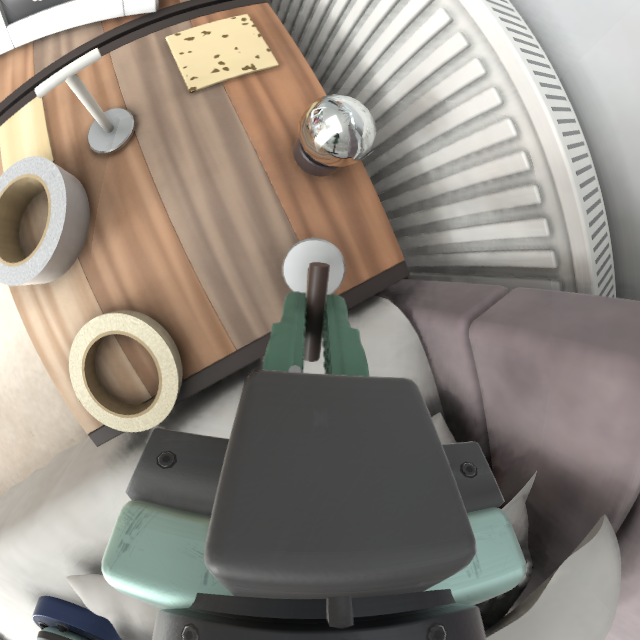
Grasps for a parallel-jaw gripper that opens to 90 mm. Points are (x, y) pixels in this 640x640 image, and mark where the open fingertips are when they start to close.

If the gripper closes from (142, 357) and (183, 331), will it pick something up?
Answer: Yes

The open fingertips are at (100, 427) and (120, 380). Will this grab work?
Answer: Yes

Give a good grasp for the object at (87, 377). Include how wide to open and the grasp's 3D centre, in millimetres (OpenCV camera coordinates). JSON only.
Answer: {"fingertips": [[84, 315], [110, 349]], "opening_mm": 43, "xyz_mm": [-208, 12, 222]}

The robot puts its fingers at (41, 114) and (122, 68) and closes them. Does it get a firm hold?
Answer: Yes

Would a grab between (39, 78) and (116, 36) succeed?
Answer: No

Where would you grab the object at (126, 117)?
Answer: [[44, 123], [119, 60]]

